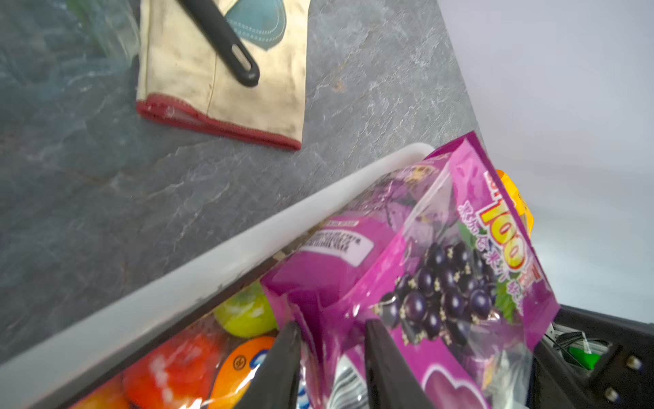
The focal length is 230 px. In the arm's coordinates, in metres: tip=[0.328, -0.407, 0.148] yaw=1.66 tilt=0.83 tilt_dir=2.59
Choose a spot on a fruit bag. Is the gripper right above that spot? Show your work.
Fruit bag: at (460, 291)
Going straight down, the gripper lands at: (250, 284)
Error right in the picture ≈ 0.064 m
Error up in the picture ≈ 0.011 m, after correcting for the viewing angle (in raw pixels, the point is below the landing spot)
Picture right, in the arm's axes = (cos(yaw), sin(yaw)) = (cos(1.66), sin(1.66)) = (-0.089, 0.996)
Picture up, in the arm's axes = (-sin(yaw), cos(yaw)) = (-0.996, -0.089)
Move = error right × picture right + error up × picture up = 0.064 × (-0.089, 0.996) + 0.011 × (-0.996, -0.089) = (-0.017, 0.063) m
New position = tip + move = (0.328, -0.407) + (-0.017, 0.063) = (0.311, -0.344) m
Distance to move = √((-0.017)² + 0.063²) = 0.065 m
Lined up (within 0.02 m)? 0.065 ≥ 0.02, so no
